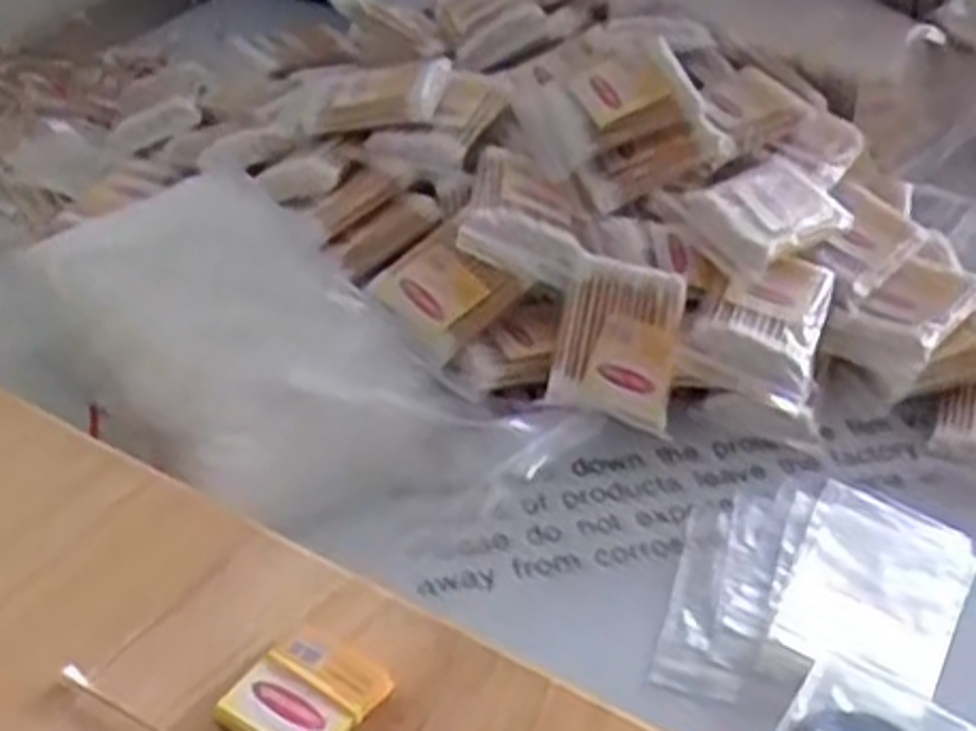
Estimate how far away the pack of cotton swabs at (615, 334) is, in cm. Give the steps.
Opposite edges: (634, 264), (605, 415)
Physical span ≈ 7.5 cm
Span in pixels = √((634 − 605)² + (415 − 264)²) = 154 px
Focal length ≈ 1330 px
Depth = focal length × physical span / span in pixels = 1330 × 7.5 / 154 = 64.8 cm
